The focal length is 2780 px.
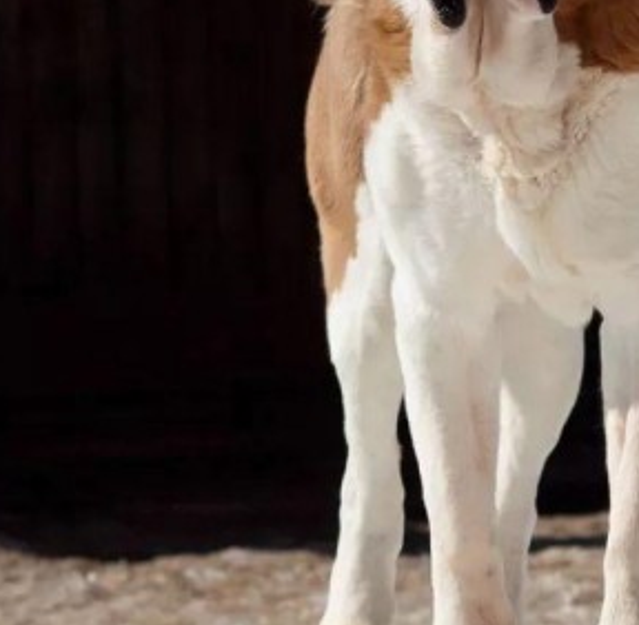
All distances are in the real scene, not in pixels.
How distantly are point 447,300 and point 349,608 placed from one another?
2.90 ft

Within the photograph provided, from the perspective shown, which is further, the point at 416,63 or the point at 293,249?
the point at 293,249

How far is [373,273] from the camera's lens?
4853 mm

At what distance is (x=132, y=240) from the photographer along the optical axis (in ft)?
36.1

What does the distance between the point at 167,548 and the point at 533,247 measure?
14.1 feet

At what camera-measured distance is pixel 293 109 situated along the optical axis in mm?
10984

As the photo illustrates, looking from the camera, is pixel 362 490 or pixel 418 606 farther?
pixel 418 606

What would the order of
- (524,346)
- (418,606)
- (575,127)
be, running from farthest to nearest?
(418,606) > (524,346) > (575,127)

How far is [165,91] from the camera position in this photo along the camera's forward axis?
1099cm

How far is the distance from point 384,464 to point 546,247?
0.97 metres

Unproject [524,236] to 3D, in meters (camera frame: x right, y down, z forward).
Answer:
(0.30, -0.11, 4.06)

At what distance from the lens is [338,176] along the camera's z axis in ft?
16.0

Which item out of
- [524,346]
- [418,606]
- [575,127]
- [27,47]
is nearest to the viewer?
[575,127]

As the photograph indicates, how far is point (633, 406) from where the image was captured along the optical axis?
4.14 meters

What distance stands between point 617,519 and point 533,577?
3.53 metres

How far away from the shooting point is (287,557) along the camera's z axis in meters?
7.99

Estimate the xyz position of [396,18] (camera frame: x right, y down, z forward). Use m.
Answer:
(0.11, -0.44, 4.11)

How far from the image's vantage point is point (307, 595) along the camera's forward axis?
7.54 meters

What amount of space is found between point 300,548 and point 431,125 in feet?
13.6

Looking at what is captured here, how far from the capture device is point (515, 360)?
4.88 meters

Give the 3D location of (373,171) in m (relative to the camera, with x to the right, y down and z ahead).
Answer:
(0.08, -0.22, 4.28)

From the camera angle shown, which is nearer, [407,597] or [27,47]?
[407,597]

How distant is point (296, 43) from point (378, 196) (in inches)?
264
